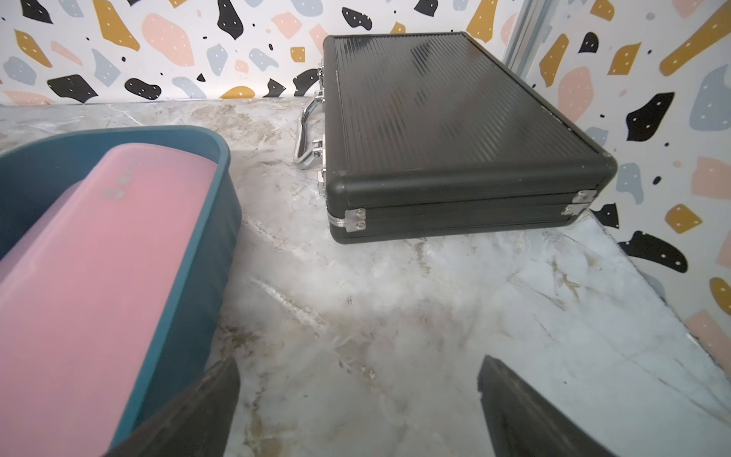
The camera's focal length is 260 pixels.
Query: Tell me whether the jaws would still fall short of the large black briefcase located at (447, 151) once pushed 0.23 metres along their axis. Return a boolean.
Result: false
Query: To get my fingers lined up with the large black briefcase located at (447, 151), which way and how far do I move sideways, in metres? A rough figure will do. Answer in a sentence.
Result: Seen from the wrist camera, the large black briefcase located at (447, 151) is offset from the fingertips by 0.06 metres right.
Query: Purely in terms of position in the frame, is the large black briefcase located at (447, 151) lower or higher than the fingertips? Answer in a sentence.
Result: The large black briefcase located at (447, 151) is higher in the frame.
